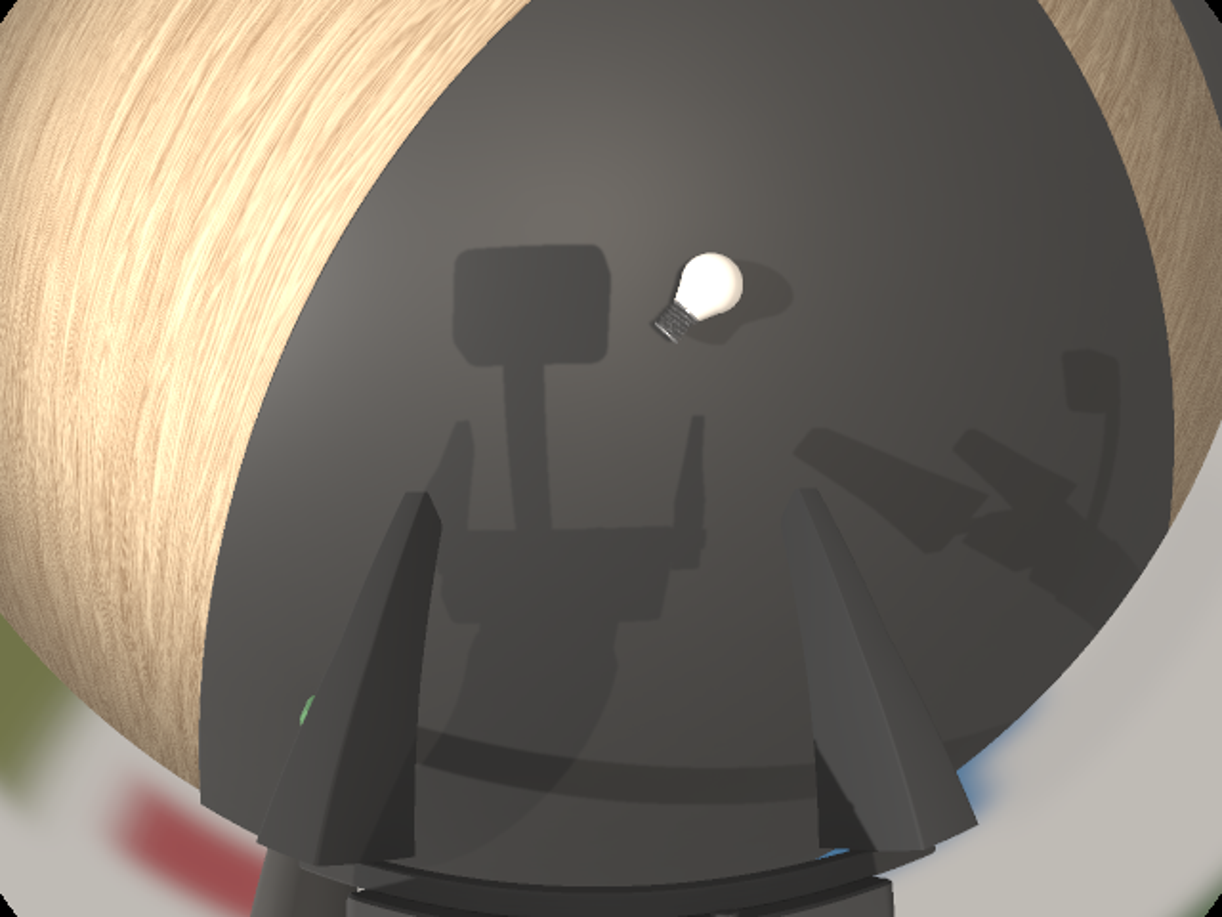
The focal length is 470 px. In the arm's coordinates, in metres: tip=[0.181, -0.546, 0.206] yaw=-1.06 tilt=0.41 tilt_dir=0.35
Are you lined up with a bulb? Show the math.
Bulb: pixel (703, 293)
Going straight down, the gripper lands at: (592, 393)
Offset right in the image ≈ 0.045 m
Offset up in the image ≈ 0.050 m
Image right, in the arm's axes = (cos(yaw), sin(yaw)) = (cos(-1.06), sin(-1.06)) = (0.489, -0.872)
Image up, in the arm's axes = (-sin(yaw), cos(yaw)) = (0.872, 0.489)
Move = offset right * image right + offset up * image up = 0.045 * (0.489, -0.872) + 0.050 * (0.872, 0.489) = (0.066, -0.015) m
Goal = tip + move = (0.181, -0.546) + (0.066, -0.015) = (0.247, -0.561) m
Distance to move = sqrt(0.066^2 + (-0.015)^2) = 0.068 m
Lined up (within 0.02 m)? 0.068 >= 0.02, so no
